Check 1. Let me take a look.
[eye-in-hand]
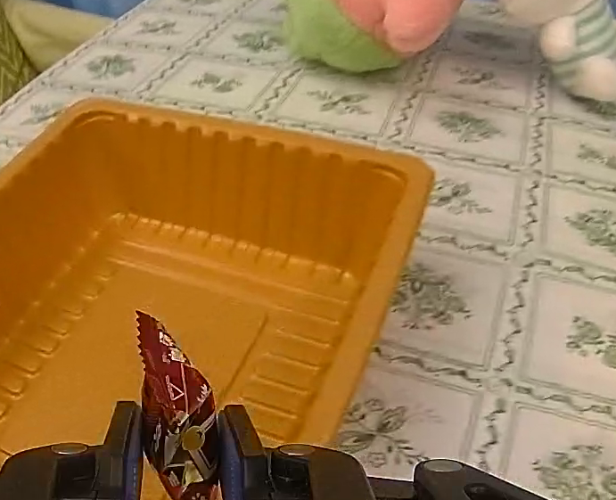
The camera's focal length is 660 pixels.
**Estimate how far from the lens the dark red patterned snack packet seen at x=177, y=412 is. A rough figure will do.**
5 in

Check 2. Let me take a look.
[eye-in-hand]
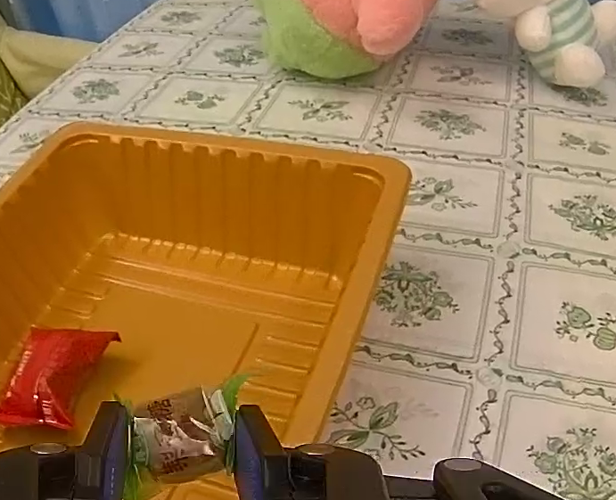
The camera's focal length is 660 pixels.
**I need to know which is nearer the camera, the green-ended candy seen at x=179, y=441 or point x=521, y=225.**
the green-ended candy seen at x=179, y=441

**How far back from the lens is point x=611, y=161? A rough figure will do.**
17 in

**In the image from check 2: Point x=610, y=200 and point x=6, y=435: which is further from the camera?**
point x=610, y=200

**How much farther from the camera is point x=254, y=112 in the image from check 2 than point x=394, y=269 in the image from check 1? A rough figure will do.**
9 in

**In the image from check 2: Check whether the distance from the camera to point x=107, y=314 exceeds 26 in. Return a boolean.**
false

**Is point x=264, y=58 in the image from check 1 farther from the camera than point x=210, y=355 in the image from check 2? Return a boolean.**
true

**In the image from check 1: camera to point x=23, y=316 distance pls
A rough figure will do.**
13 in

